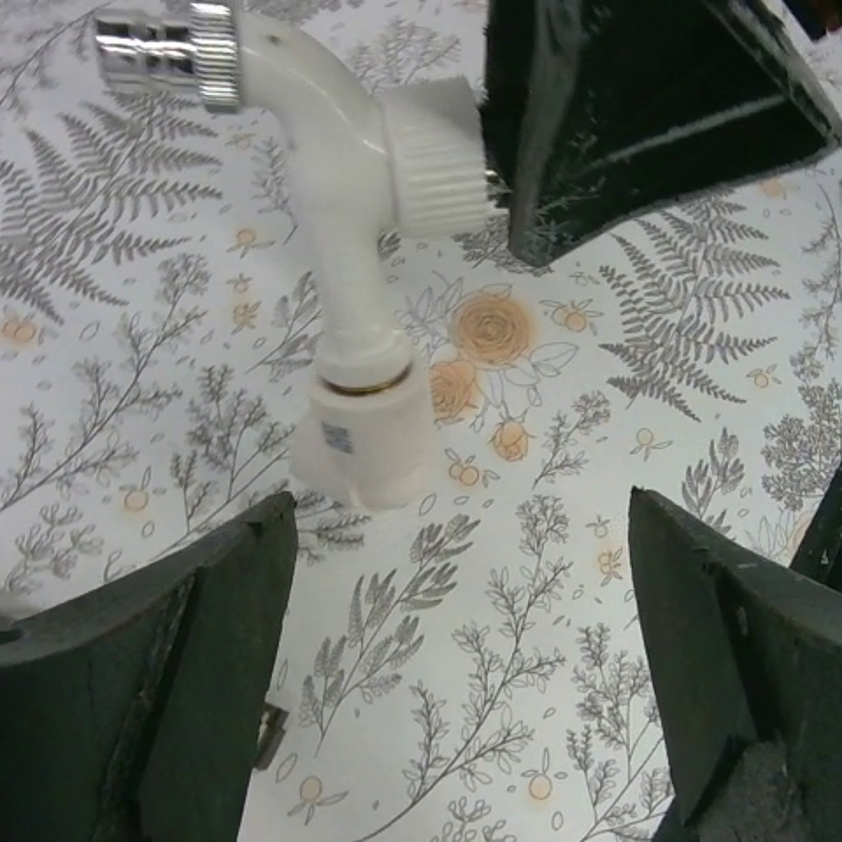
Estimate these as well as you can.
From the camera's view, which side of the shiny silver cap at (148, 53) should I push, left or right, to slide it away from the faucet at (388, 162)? Right
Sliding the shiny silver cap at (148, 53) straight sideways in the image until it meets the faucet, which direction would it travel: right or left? Right
